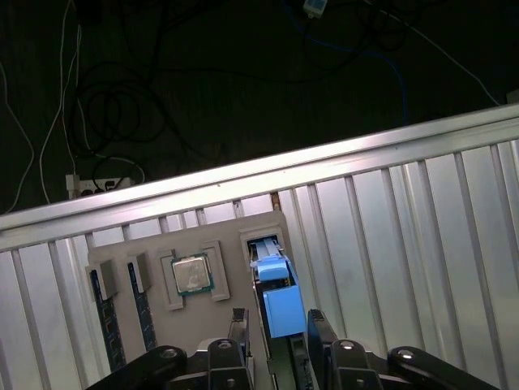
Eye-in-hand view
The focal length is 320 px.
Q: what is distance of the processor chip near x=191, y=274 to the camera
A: 0.316 meters
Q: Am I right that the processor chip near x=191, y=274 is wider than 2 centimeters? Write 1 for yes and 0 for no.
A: 1
